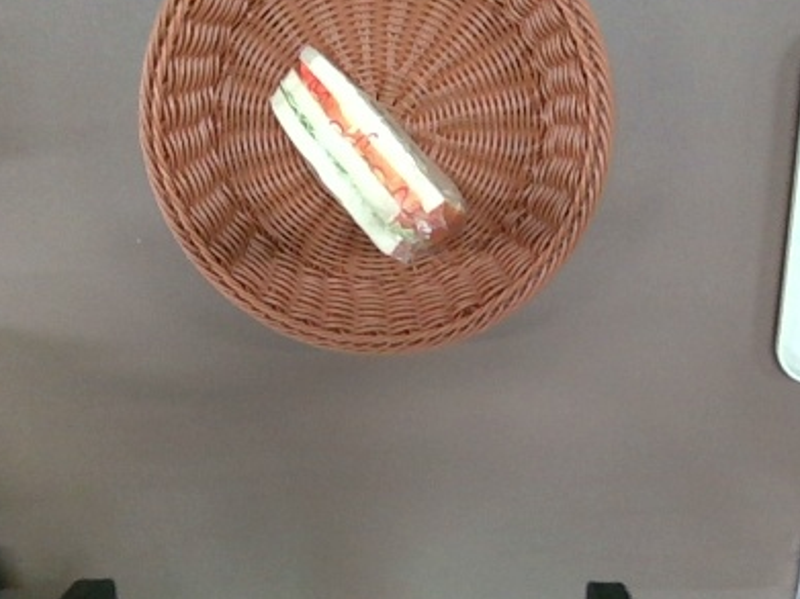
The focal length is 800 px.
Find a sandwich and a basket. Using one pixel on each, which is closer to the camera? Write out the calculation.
Sandwich: pixel (365, 154), depth ~ 45.6 cm
Basket: pixel (238, 246), depth ~ 53.8 cm
Comparison: 45.6 < 53.8
Closer: sandwich
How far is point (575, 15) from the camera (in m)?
0.467
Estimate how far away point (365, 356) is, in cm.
60.5
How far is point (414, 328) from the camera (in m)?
0.545
